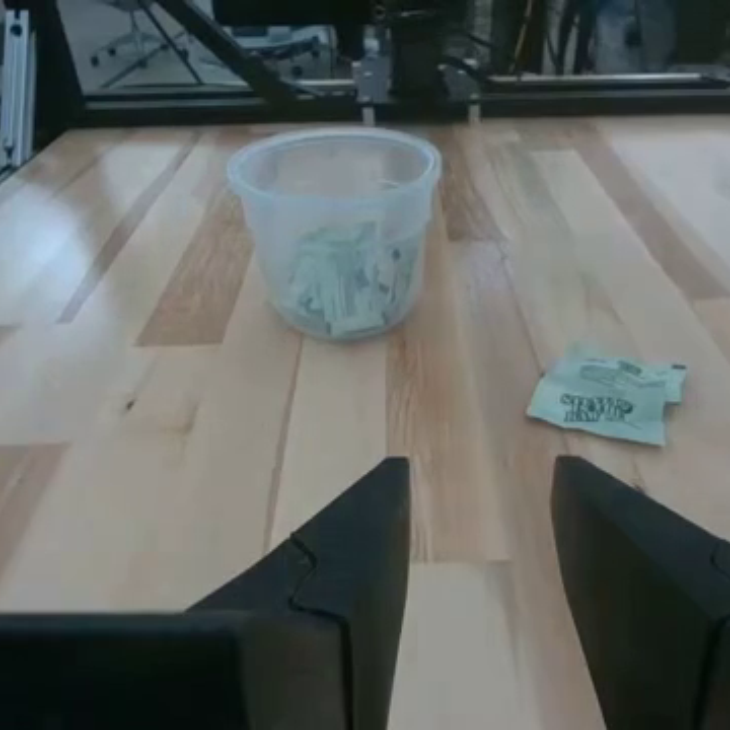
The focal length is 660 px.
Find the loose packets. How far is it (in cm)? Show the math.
Pixel: (605, 396)
Edges: (538, 379), (669, 406)
Apparent size = √((669 − 538)² + (406 − 379)²) = 134 px
Real size ≈ 6.2 cm
Depth = focal length × real size / apparent size = 660 × 6.2 / 134 = 30.5 cm
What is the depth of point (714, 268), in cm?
41.9
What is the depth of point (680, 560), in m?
0.069
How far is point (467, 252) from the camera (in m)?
0.436
